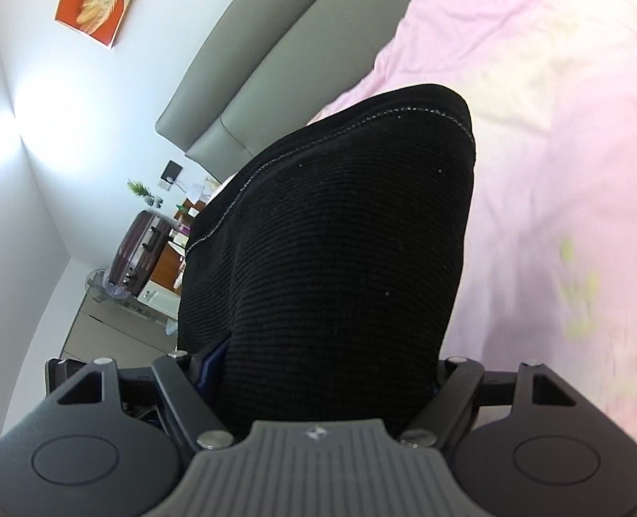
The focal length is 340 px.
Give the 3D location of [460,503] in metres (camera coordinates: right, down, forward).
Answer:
(0.021, 0.037, 0.039)

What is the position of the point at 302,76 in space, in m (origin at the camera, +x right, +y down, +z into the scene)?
(-0.056, -0.611, 1.040)

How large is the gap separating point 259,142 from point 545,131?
114.4 centimetres

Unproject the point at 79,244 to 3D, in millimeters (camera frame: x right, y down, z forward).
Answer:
(-2149, -127, 2540)

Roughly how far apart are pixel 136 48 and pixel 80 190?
126.7 cm

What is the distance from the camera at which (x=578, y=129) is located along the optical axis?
242 mm

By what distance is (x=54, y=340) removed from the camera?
238.3 centimetres

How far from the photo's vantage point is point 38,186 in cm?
198.2

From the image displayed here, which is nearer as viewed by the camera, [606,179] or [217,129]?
[606,179]

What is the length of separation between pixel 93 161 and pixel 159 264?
0.805 metres

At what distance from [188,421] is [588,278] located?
0.252 meters

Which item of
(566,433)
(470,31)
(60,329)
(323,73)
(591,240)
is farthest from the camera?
(60,329)

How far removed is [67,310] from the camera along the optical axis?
2562 mm

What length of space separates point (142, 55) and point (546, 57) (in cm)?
156.5

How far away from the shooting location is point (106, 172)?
1.825 meters

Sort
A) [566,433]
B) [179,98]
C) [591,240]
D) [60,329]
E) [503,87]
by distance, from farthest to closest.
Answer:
[60,329]
[179,98]
[503,87]
[591,240]
[566,433]

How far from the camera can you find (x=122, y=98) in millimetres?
1396

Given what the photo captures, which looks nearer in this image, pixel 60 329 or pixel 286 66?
pixel 286 66

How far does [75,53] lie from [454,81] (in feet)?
5.787

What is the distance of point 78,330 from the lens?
258.9 cm

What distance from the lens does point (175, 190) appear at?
1900 mm

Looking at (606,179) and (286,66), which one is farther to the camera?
(286,66)

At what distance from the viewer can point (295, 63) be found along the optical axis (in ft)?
3.321
